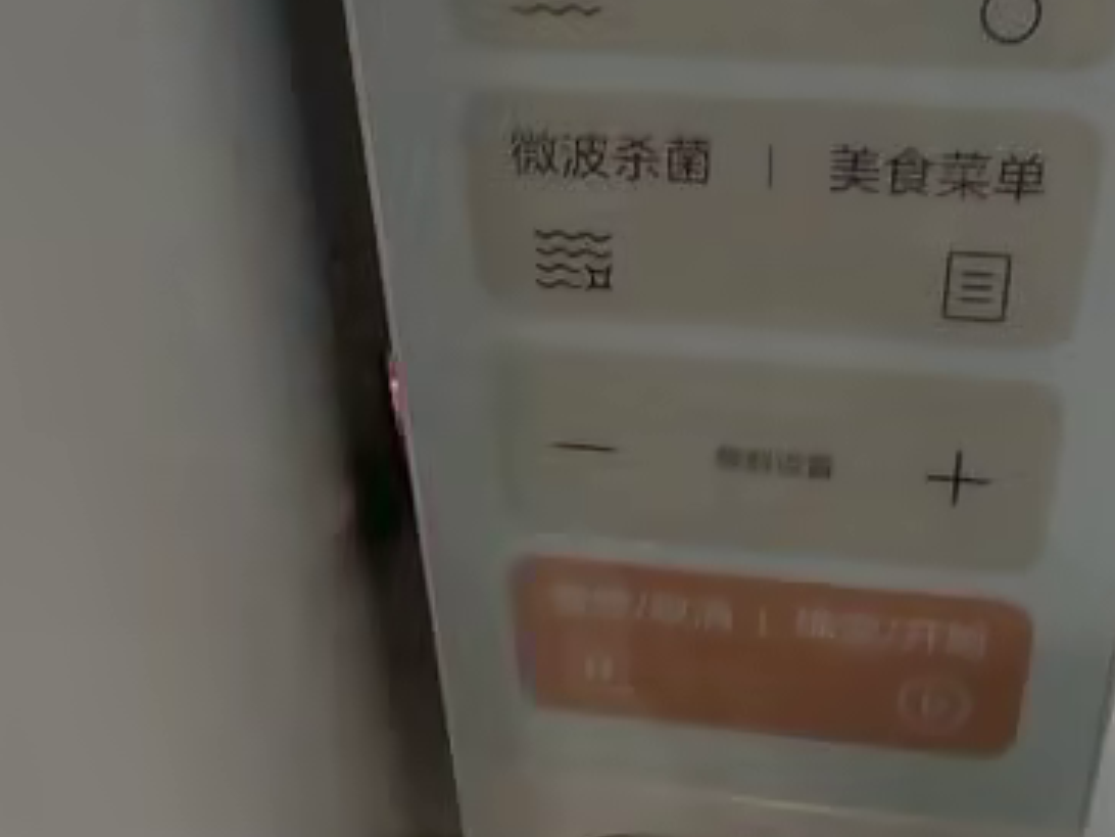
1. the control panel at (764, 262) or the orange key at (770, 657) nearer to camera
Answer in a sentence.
The control panel at (764, 262) and the orange key at (770, 657) differ in depth, and the closer of them is the control panel.
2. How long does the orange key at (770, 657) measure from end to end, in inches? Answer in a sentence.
Judging from the image, the orange key at (770, 657) is about 2.3in long.
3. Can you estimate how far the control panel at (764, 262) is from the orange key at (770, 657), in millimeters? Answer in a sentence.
A string stretched from the orange key at (770, 657) to the control panel at (764, 262) would measure 48mm.
